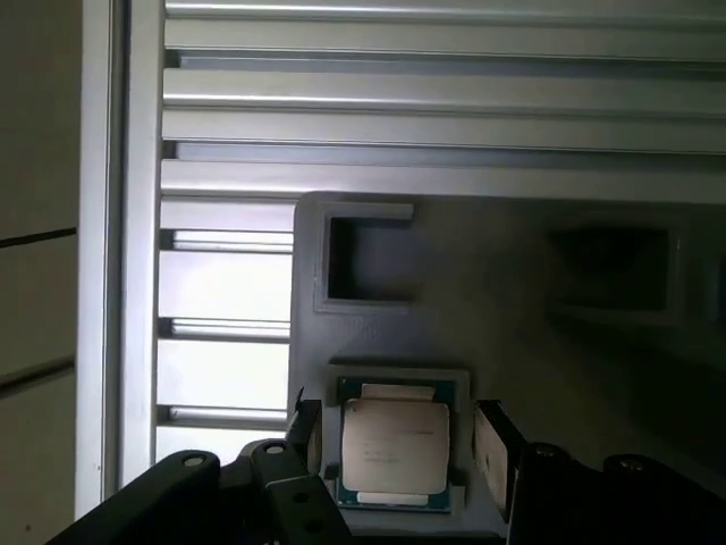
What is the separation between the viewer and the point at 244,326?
0.657 feet

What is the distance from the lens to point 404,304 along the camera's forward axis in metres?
0.161

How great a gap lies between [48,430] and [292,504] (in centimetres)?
126.0

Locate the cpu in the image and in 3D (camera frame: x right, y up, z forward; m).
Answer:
(396,449), at (0.013, -0.068, 0.178)

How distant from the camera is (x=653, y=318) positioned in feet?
0.497

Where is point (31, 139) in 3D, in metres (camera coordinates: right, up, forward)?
(-0.765, 0.319, 1.018)

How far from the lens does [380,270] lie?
191 millimetres

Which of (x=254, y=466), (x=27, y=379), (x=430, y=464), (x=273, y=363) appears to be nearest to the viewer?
(x=254, y=466)

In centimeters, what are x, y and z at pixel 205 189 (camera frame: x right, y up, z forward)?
(-7.0, 3.9, 19.9)

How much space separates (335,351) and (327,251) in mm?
53

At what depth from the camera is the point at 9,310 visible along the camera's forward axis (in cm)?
104.1

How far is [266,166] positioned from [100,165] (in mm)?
74

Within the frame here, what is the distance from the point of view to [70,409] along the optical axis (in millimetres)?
1050

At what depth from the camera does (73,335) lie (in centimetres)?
104.1

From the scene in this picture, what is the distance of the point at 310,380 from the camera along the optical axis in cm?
19.1

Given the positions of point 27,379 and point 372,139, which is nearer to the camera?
point 372,139

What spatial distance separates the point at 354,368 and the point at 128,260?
113mm

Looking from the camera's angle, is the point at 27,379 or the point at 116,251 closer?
the point at 116,251
